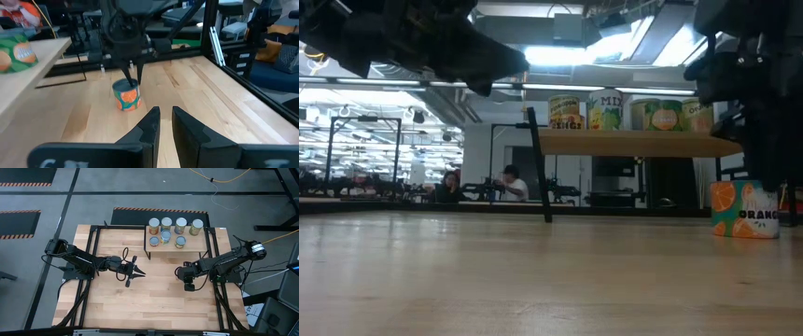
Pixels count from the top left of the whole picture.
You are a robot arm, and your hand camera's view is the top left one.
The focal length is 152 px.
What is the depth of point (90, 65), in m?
0.577
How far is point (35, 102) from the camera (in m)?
0.426
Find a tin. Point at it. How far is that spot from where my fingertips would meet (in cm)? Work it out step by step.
Where the fingertips would meet: at (165, 112), depth ≈ 11.0 cm
Tin: at (127, 94), depth ≈ 34.5 cm
Forward = object depth - fingertip depth = 34.5 - 11.0 = 23.5 cm
Right of the fingertips ≈ -6.4 cm
Down from the fingertips ≈ 0.2 cm
Distance = √(forward² + right² + down²) = √(23.5² + (-6.4)² + 0.2²) = 24.4 cm
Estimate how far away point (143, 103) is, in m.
0.392
